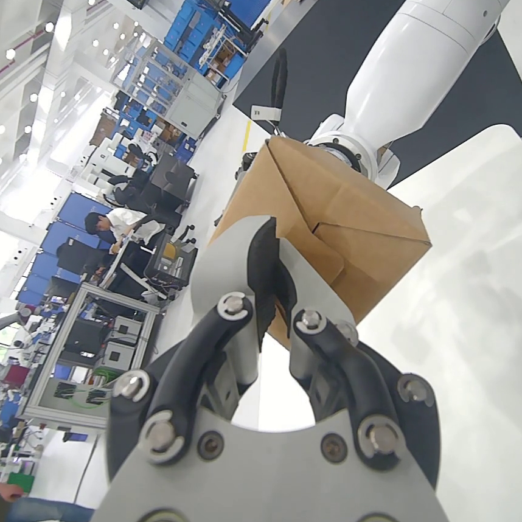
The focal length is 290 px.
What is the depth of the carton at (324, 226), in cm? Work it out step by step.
Physical span: about 8.5 cm
Edge pixels: (243, 178), (404, 274)
Span in pixels = sqrt((404 - 243)^2 + (274 - 178)^2) = 187 px
Distance from the camera = focal length * physical span / span in pixels = 290 * 8.5 / 187 = 13.2 cm
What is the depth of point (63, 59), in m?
5.58
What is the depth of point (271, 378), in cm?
61.2
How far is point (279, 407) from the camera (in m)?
0.56
